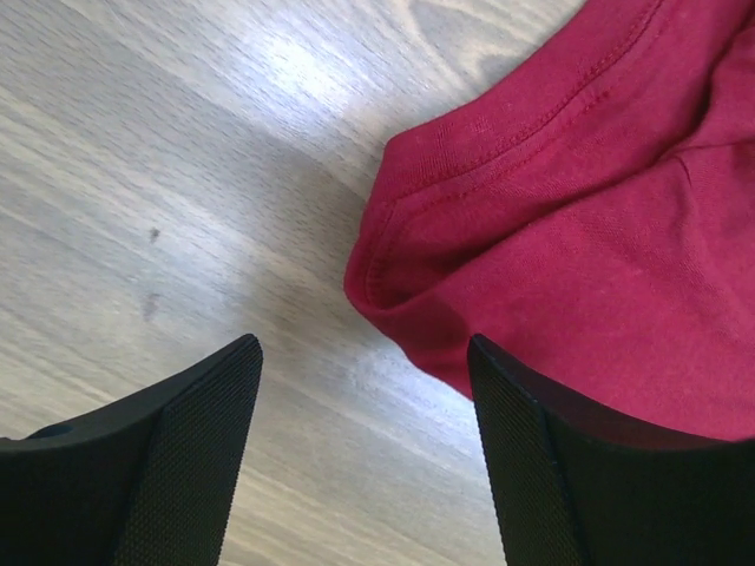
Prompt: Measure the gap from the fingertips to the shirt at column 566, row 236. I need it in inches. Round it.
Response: 3

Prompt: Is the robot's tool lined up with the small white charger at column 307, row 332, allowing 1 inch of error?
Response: Small white charger not found

